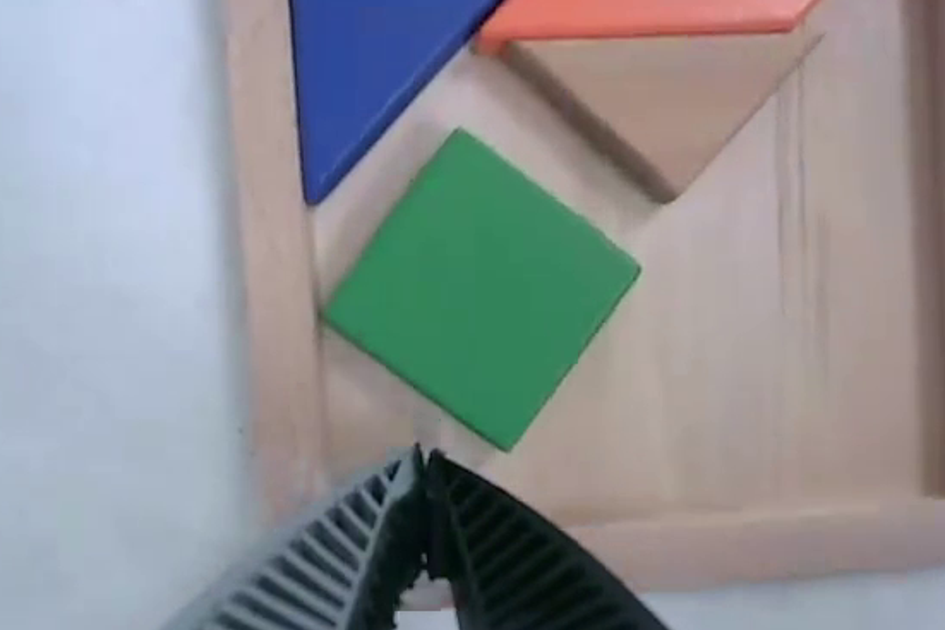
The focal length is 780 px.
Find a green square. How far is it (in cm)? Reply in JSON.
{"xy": [481, 289], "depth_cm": 11.7}
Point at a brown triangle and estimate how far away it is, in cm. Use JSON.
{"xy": [661, 100], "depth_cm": 11.7}
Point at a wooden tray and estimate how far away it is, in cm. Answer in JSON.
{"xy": [789, 405], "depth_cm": 12.5}
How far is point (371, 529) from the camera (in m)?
0.108
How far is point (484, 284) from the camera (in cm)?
11.7
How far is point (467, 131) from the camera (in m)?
0.114
